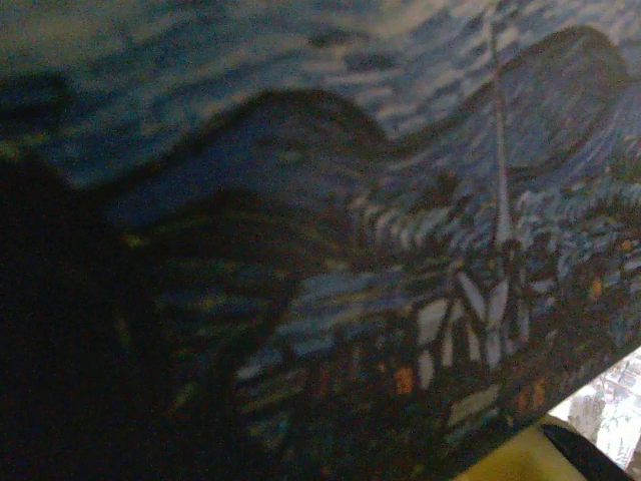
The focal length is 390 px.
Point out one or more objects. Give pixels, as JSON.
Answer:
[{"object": "blue tin", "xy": [331, 229]}]

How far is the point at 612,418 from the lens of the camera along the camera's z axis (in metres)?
0.377

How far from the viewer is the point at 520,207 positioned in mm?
64

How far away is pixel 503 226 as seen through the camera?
63 millimetres
